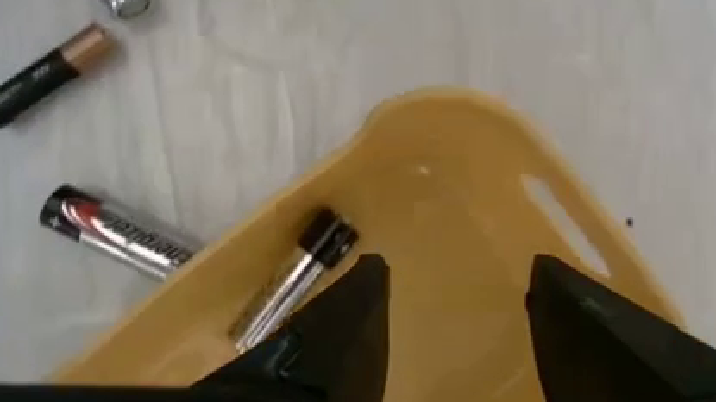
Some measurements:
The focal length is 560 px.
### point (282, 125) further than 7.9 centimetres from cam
Yes.

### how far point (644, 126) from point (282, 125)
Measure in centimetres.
12.4 centimetres.

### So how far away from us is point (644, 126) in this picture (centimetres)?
18.7 centimetres.

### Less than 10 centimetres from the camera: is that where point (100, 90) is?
No.

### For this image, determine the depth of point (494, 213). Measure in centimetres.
17.5 centimetres.

